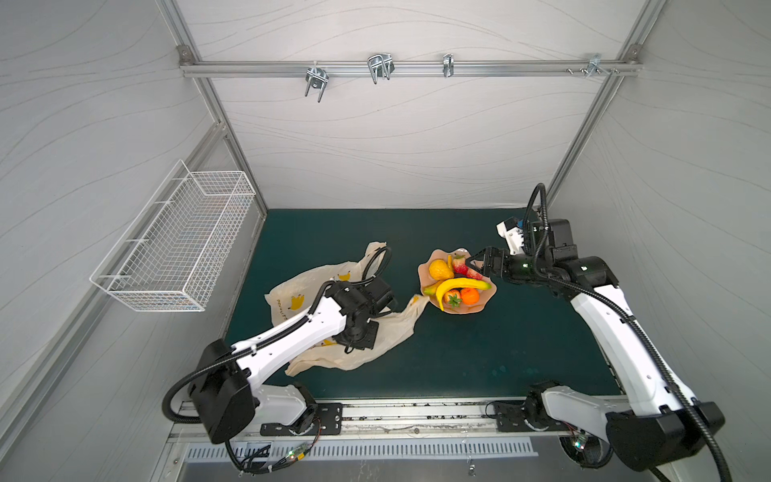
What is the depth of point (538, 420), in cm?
67.9
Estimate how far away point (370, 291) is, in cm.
63.4
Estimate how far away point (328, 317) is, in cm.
51.4
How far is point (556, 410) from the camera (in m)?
0.618
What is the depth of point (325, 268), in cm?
94.7
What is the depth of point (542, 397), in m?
0.652
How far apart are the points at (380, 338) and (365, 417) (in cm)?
20.4
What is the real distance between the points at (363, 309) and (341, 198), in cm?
75.8
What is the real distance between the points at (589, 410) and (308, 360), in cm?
62.8
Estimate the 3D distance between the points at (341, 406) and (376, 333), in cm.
24.4
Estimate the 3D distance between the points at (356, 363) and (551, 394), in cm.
46.4
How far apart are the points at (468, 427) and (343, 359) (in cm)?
36.0
